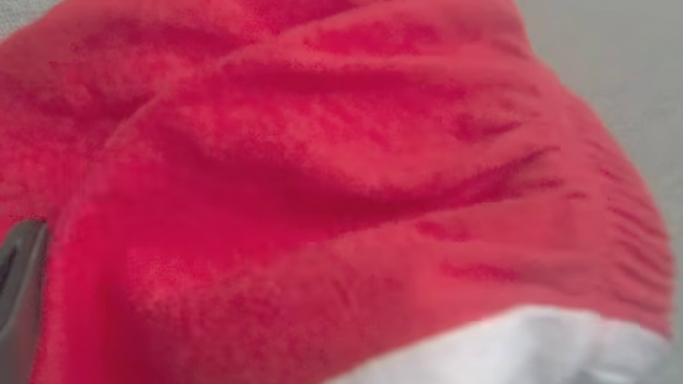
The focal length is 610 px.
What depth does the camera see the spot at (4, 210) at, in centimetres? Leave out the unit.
10
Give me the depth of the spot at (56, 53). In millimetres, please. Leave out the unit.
104
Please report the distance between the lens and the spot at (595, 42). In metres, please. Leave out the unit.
0.35
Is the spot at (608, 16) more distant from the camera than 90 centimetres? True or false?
False
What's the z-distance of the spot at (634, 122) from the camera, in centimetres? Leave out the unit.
32
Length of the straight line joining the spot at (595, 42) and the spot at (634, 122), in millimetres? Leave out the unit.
54
